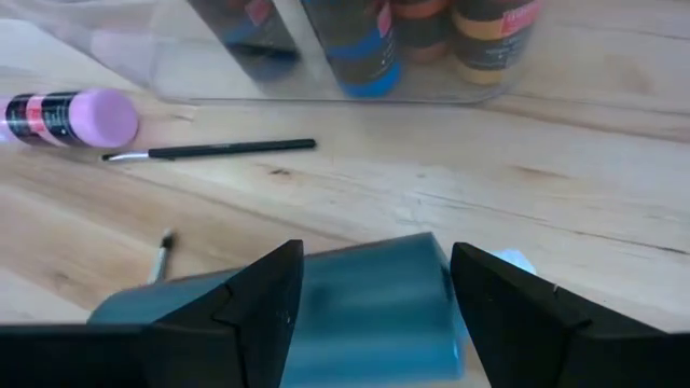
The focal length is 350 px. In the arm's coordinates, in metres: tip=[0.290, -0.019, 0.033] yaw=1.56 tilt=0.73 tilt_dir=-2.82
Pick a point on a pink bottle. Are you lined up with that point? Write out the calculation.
Pink bottle: at (73, 116)
Spot straight below the gripper: (382, 257)
Gap right in the picture ≈ -0.171 m
Gap up in the picture ≈ 0.085 m
Picture right, in the arm's axes = (cos(yaw), sin(yaw)) = (cos(1.56), sin(1.56)) = (0.011, 1.000)
Picture up, in the arm's axes = (-sin(yaw), cos(yaw)) = (-1.000, 0.011)
Move = gap right × picture right + gap up × picture up = -0.171 × (0.011, 1.000) + 0.085 × (-1.000, 0.011) = (-0.087, -0.170) m
Target = tip + move = (0.290, -0.019) + (-0.087, -0.170) = (0.203, -0.189) m
Distance to move = √((-0.087)² + (-0.170)²) = 0.191 m
Lined up (within 0.02 m)? 0.191 ≥ 0.02, so no
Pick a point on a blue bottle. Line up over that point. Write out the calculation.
Blue bottle: at (356, 296)
Spot straight below the gripper: (382, 257)
Gap right in the picture ≈ -0.007 m
Gap up in the picture ≈ -0.012 m
Picture right, in the arm's axes = (cos(yaw), sin(yaw)) = (cos(1.56), sin(1.56)) = (0.011, 1.000)
Picture up, in the arm's axes = (-sin(yaw), cos(yaw)) = (-1.000, 0.011)
Move = gap right × picture right + gap up × picture up = -0.007 × (0.011, 1.000) + (-0.012) × (-1.000, 0.011) = (0.012, -0.007) m
Target = tip + move = (0.290, -0.019) + (0.012, -0.007) = (0.302, -0.026) m
Distance to move = √(0.012² + (-0.007)²) = 0.014 m
Lined up before the move (within 0.02 m)? 0.014 < 0.02, so yes
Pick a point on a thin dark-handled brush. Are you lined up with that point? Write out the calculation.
Thin dark-handled brush: at (210, 150)
Spot straight below the gripper: (382, 257)
Gap right in the picture ≈ -0.105 m
Gap up in the picture ≈ 0.071 m
Picture right, in the arm's axes = (cos(yaw), sin(yaw)) = (cos(1.56), sin(1.56)) = (0.011, 1.000)
Picture up, in the arm's axes = (-sin(yaw), cos(yaw)) = (-1.000, 0.011)
Move = gap right × picture right + gap up × picture up = -0.105 × (0.011, 1.000) + 0.071 × (-1.000, 0.011) = (-0.072, -0.104) m
Target = tip + move = (0.290, -0.019) + (-0.072, -0.104) = (0.218, -0.123) m
Distance to move = √((-0.072)² + (-0.104)²) = 0.126 m
Lined up (within 0.02 m)? 0.126 ≥ 0.02, so no
